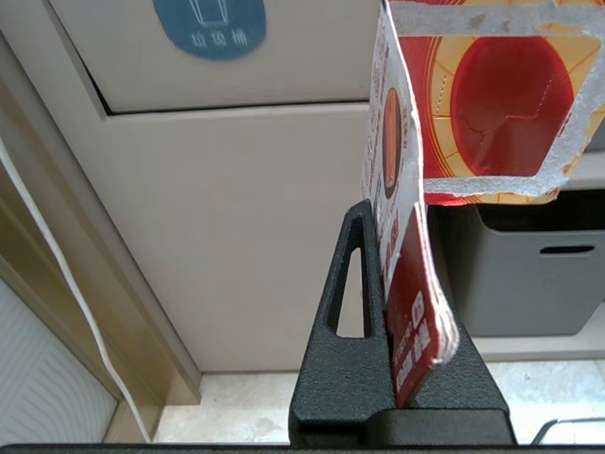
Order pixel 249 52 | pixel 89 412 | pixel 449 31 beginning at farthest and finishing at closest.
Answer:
pixel 89 412 > pixel 249 52 > pixel 449 31

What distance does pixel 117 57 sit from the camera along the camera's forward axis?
424 mm

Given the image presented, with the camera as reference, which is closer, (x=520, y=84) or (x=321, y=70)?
(x=520, y=84)

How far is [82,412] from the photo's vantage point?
25.30 inches

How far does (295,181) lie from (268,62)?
0.138 m

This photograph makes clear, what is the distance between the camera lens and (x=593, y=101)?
118 millimetres

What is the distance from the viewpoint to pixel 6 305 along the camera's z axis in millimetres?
525

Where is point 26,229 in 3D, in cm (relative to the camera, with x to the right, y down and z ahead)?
(-32.1, 0.4, 51.1)

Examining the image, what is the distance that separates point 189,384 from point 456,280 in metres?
0.544

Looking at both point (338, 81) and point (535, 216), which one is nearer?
point (338, 81)

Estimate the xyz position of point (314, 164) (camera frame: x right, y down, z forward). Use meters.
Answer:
(0.014, -0.072, 0.480)

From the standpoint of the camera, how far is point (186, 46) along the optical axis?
412 mm

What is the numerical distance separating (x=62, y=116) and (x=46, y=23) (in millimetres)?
96

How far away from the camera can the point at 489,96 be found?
12.0 cm

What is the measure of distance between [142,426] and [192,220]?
401 mm

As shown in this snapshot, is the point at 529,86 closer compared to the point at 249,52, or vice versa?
the point at 529,86

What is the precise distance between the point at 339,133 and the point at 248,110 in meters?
0.100

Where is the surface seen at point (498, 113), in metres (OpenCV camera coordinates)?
(0.060, -0.035, 0.124)

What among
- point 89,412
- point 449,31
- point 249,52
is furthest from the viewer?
point 89,412

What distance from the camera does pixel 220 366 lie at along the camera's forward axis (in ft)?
2.715

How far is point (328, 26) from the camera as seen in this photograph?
0.388 meters

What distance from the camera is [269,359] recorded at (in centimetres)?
79.2

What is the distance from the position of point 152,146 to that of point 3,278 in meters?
0.242
